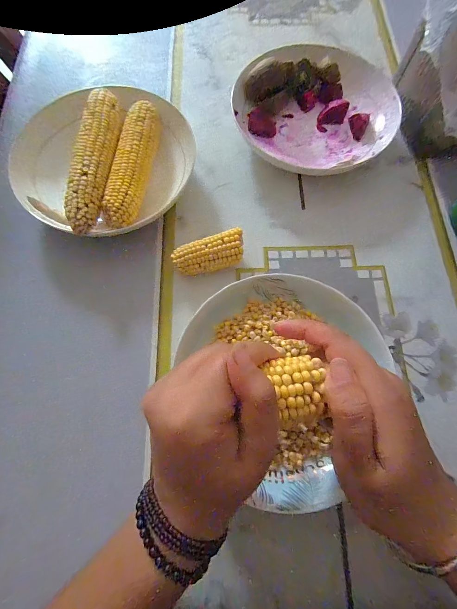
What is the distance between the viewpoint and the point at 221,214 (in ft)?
1.122

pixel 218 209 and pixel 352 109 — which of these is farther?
pixel 352 109

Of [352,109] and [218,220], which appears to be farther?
[352,109]

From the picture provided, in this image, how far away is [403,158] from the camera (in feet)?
1.191

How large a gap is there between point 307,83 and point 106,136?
265 millimetres

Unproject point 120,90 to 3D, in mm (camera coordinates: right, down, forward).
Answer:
(-135, -266, 341)

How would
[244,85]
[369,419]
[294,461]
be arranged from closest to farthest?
[369,419]
[294,461]
[244,85]

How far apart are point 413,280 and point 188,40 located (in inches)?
19.08

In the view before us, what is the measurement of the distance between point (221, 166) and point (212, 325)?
0.727ft

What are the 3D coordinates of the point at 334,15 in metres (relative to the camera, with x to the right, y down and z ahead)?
(0.174, -0.476, 0.451)

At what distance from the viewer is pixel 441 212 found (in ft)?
1.119

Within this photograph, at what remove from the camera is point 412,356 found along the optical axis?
0.959 ft

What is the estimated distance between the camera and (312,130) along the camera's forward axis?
1.205 ft

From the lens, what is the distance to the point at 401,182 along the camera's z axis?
357mm

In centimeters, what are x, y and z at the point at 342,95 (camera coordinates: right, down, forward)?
(15.9, -29.1, 38.3)

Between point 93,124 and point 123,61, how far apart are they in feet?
0.659

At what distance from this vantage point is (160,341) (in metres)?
0.294

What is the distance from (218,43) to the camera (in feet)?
1.410

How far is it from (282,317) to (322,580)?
238mm

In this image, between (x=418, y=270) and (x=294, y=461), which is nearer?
(x=294, y=461)

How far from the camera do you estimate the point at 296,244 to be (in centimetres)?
33.0

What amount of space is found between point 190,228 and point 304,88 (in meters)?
0.244

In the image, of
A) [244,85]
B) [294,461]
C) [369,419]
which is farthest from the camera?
[244,85]
